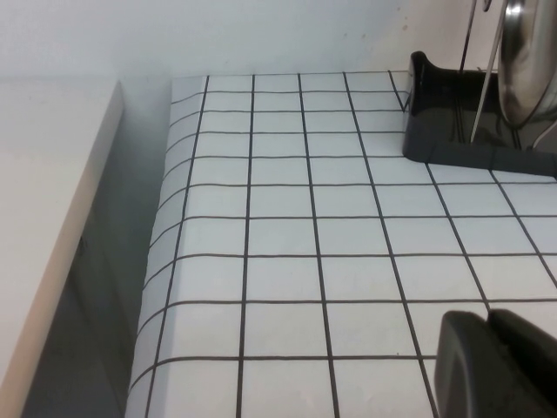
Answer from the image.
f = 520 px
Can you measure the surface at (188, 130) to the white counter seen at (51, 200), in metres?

That's roughly 0.143m.

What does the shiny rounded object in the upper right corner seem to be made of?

It seems to be made of polished metal.

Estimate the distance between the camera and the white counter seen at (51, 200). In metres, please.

Roughly 0.420m from the viewpoint.

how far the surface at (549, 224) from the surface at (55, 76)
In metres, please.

Estimated: 0.508m.

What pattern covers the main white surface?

A grid of black lines

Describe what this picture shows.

A white surface with a black grid stands beside another pale surface, with a dark holder containing shiny metal items at the upper right and part of a dark gripper at the lower right.

